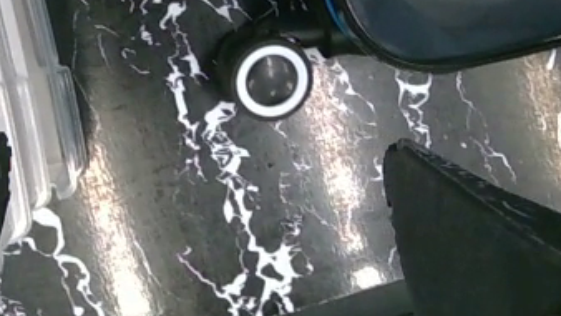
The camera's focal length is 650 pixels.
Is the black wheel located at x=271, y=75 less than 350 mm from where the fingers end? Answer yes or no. Yes
